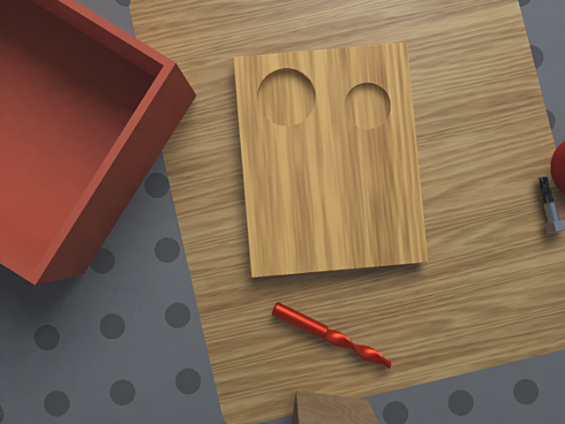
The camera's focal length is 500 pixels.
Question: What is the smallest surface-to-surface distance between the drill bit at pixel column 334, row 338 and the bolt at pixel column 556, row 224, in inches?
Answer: 5.7 in

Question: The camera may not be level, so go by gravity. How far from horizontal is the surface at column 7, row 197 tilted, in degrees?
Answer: 0°

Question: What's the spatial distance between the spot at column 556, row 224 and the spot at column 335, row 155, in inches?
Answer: 6.4 in

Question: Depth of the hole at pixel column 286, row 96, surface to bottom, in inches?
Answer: 0.2 in

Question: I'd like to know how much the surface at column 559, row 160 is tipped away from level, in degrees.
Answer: 90°

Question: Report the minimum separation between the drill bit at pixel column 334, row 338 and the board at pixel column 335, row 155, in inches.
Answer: 0.8 in

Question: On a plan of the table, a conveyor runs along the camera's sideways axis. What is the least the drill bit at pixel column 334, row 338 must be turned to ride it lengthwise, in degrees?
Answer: 26°

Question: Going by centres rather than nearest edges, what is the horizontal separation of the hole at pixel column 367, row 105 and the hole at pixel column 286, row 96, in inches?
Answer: 2.3 in

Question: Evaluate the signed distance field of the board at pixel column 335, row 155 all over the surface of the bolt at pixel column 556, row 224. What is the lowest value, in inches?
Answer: 3.4 in

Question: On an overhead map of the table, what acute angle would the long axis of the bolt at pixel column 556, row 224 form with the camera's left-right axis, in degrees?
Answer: 77°

